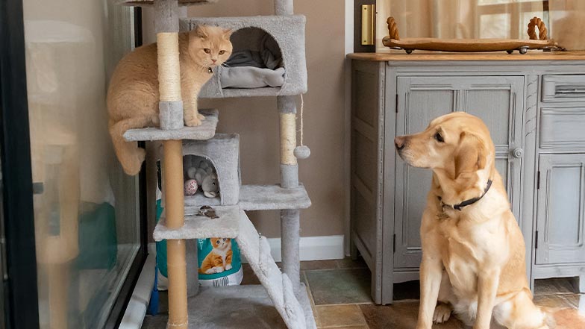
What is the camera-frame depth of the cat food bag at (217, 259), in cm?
253.9
